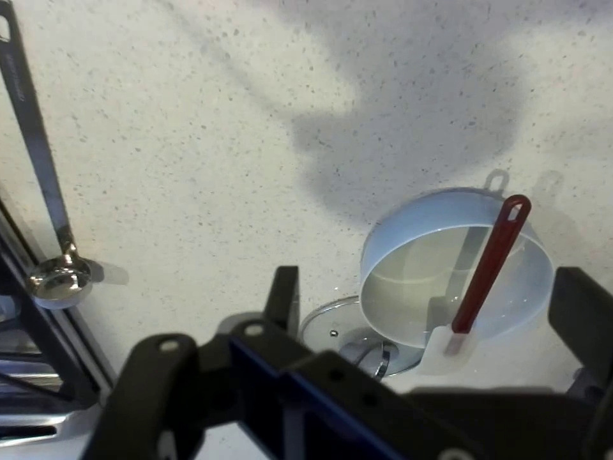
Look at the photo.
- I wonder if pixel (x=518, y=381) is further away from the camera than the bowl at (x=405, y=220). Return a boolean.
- true
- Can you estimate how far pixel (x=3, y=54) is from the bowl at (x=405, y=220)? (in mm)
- 329 millimetres
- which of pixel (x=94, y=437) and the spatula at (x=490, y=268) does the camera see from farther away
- the spatula at (x=490, y=268)
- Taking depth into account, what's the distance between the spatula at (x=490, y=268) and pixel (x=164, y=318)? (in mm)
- 372 millimetres
